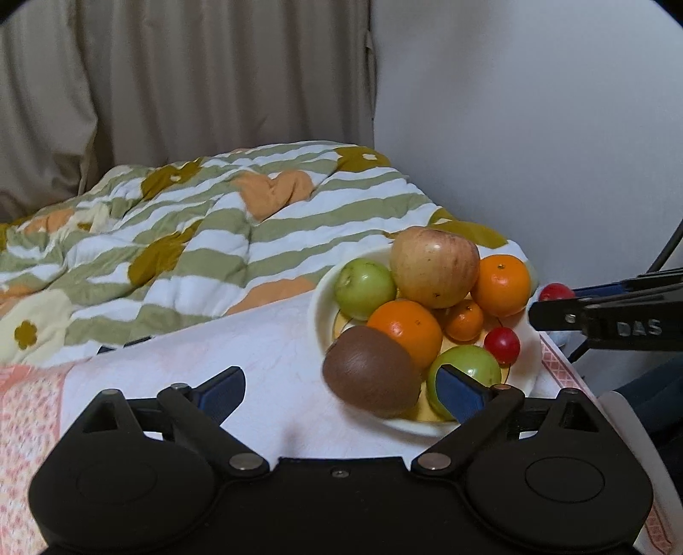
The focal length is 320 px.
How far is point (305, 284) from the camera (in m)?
0.527
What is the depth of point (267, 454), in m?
0.203
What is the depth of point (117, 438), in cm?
5.9
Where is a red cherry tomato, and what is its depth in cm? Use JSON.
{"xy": [501, 342], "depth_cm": 24.2}
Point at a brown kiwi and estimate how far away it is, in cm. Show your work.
Location: (368, 370)
Endpoints: (352, 405), (395, 341)
Span in the image = sqrt((395 - 352)^2 + (405 - 341)^2) = 77 px
Actual span ≈ 4.8 cm
Distance from the camera = focal length * actual span / span in the image = 320 * 4.8 / 77 = 19.9 cm
